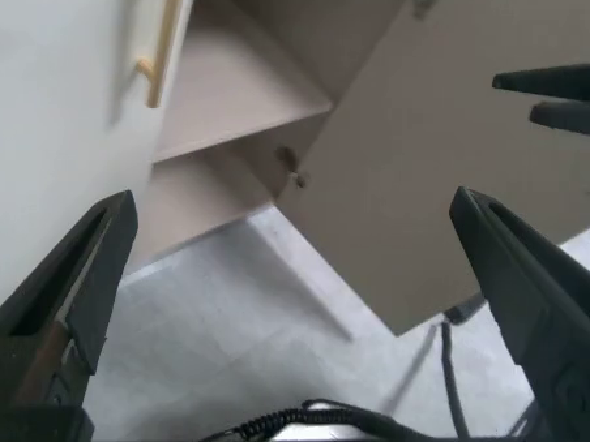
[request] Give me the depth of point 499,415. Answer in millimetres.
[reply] 1057
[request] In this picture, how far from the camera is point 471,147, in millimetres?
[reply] 639
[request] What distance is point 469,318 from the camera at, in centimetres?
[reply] 114.7
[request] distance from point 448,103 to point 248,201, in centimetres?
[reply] 43.3
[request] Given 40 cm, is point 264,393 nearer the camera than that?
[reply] Nope
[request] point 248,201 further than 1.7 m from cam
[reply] Nope
